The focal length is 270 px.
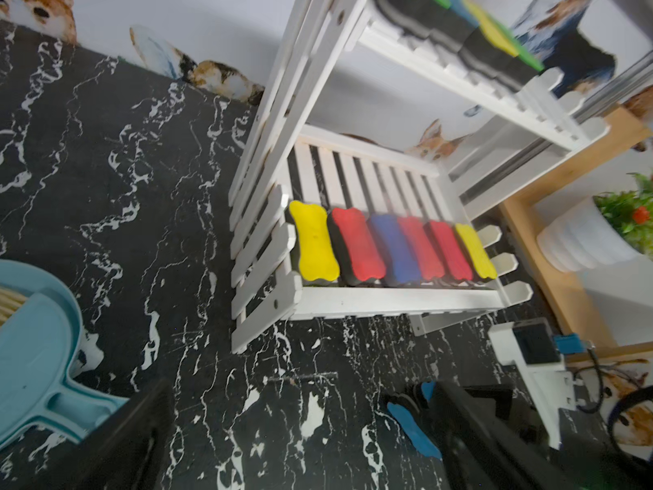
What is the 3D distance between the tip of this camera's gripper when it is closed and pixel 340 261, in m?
0.156

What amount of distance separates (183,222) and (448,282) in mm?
323

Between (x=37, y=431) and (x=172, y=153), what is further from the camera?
(x=172, y=153)

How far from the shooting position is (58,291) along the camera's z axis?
0.228 metres

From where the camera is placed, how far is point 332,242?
25.2cm

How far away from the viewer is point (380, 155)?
36.4cm

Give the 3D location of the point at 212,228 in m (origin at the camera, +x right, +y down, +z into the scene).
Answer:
(-0.153, -0.022, 0.352)

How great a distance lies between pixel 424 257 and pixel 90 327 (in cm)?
33.2

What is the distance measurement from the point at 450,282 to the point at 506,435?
257 millimetres

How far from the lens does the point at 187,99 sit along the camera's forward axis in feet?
1.417

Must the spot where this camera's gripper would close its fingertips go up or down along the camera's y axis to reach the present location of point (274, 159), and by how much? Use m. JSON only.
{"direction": "up", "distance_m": 0.118}

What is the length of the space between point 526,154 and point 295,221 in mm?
294

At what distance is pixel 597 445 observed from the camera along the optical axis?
26.9 centimetres

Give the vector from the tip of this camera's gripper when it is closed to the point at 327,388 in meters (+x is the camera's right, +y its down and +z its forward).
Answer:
(0.008, 0.112, 0.237)

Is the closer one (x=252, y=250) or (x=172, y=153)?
(x=252, y=250)

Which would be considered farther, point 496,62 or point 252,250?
point 252,250

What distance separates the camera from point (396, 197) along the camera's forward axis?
0.350 metres

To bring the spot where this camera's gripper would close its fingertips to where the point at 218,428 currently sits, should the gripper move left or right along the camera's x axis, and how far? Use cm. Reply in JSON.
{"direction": "left", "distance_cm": 2.1}

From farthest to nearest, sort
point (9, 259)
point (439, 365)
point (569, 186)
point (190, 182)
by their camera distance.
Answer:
point (569, 186) → point (439, 365) → point (190, 182) → point (9, 259)

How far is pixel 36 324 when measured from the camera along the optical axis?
0.694 ft

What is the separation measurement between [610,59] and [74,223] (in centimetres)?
97.6

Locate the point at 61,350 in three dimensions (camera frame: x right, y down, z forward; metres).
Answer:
(-0.220, 0.082, 0.210)

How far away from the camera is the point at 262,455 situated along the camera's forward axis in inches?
10.57

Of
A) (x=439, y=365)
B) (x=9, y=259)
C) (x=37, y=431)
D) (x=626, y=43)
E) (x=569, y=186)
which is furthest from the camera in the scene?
(x=569, y=186)

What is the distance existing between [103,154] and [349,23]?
0.343 metres

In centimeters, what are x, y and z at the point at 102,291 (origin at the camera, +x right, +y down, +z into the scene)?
(-22.8, 4.4, 26.0)

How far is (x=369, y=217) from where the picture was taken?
28.2 centimetres
